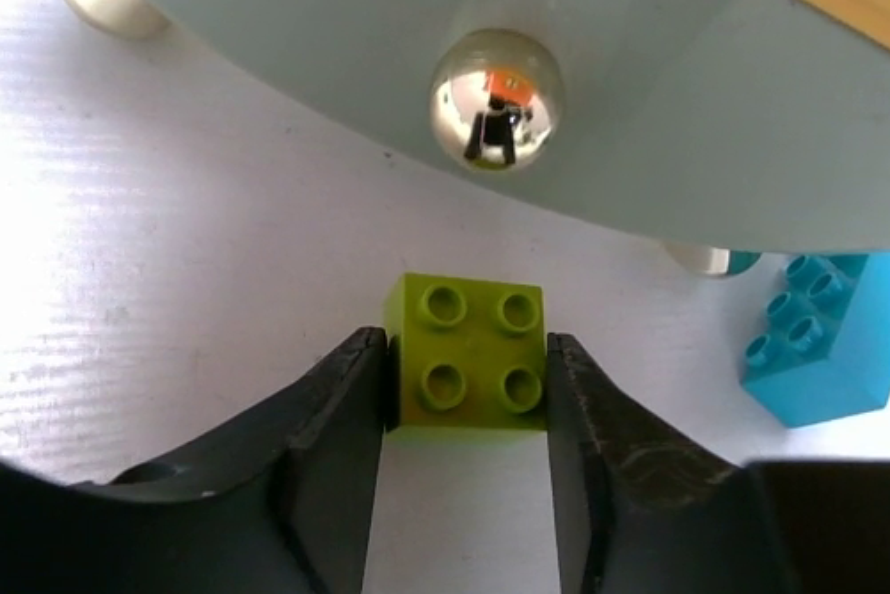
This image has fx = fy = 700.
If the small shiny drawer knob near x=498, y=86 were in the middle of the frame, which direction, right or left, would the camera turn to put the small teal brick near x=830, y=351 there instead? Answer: Right.
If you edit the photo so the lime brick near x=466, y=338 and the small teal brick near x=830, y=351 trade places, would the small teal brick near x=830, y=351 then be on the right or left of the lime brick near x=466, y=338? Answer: Left.
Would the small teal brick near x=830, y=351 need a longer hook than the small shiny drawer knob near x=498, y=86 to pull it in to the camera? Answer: Yes.
